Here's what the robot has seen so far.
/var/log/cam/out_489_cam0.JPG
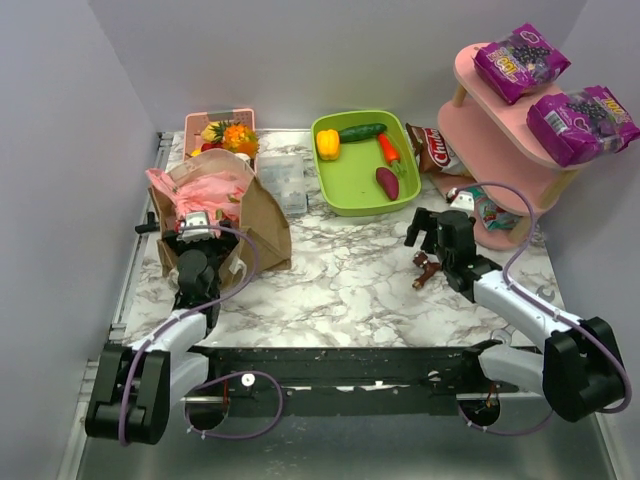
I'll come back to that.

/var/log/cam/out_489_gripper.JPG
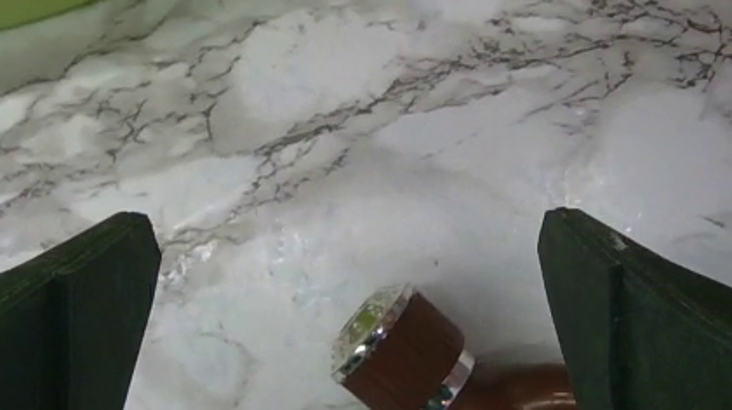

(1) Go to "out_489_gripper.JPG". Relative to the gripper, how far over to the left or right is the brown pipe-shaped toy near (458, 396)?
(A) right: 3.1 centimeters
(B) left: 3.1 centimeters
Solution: A
